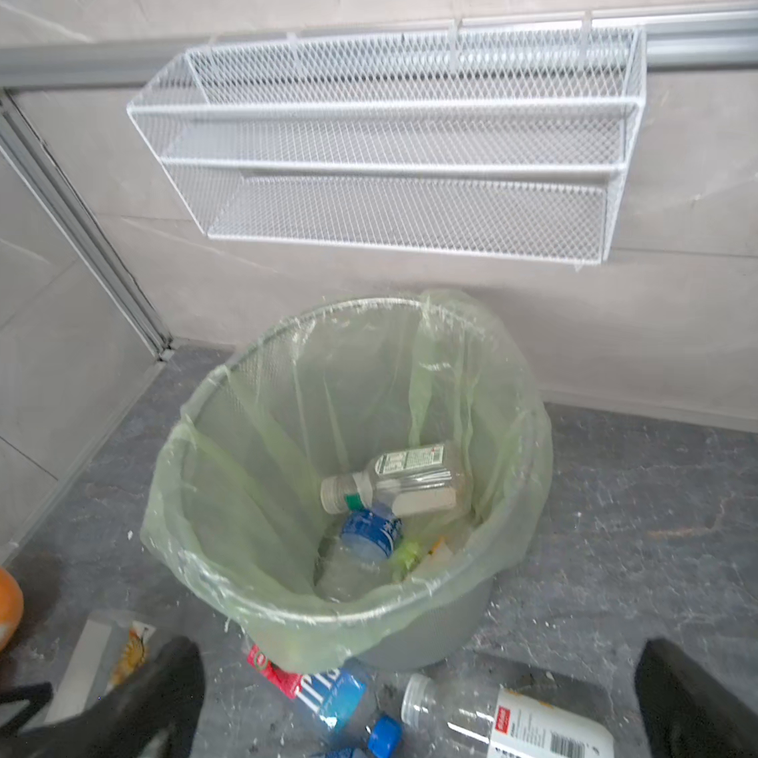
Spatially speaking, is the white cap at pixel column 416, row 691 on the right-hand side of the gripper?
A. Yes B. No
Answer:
B. No
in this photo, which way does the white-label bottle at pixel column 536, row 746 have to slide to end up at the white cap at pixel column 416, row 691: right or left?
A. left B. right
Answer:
A. left
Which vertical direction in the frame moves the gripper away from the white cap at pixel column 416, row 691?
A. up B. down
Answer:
A. up
